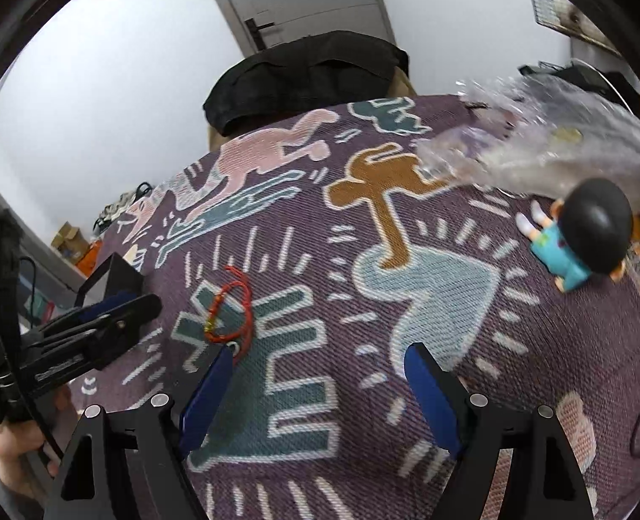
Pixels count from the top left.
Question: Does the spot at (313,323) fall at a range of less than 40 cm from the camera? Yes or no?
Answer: Yes.

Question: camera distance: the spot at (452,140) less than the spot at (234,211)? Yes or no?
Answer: Yes.

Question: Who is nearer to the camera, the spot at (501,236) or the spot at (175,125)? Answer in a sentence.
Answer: It's the spot at (501,236).

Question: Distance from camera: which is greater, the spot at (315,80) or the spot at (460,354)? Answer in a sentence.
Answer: The spot at (315,80) is the more distant one.

